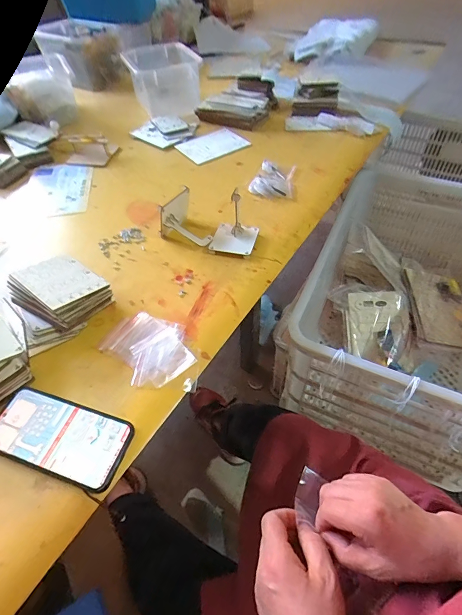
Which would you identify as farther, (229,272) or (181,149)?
(181,149)

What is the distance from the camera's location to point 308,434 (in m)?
0.578

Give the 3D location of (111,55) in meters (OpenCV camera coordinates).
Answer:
(-0.394, -0.833, 1.147)

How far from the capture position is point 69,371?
0.461 m

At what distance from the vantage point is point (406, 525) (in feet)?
1.084

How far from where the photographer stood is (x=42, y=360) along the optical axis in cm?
47.2

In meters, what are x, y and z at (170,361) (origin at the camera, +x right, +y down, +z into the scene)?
(-0.079, 0.071, 0.454)

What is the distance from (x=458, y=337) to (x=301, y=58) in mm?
1124

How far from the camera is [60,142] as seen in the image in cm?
87.9

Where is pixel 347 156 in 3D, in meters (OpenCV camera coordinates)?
(0.287, -0.373, 0.855)

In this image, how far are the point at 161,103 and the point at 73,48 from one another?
0.410m

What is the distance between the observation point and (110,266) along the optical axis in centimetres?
59.4

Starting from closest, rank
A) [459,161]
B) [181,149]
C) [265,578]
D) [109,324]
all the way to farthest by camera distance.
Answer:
[265,578] → [109,324] → [181,149] → [459,161]

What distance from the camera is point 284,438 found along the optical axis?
0.578 metres

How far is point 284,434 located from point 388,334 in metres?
0.447

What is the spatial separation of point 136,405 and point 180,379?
2.39 inches

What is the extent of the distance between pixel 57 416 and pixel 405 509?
15.39 inches

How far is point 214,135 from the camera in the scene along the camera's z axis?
86.9 cm

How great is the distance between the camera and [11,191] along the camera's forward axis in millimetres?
798

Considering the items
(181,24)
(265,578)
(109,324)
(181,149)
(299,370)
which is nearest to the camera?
(265,578)

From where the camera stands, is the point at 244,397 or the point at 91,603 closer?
the point at 91,603

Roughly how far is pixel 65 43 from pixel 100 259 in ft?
3.058

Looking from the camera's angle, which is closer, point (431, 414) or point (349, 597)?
point (349, 597)
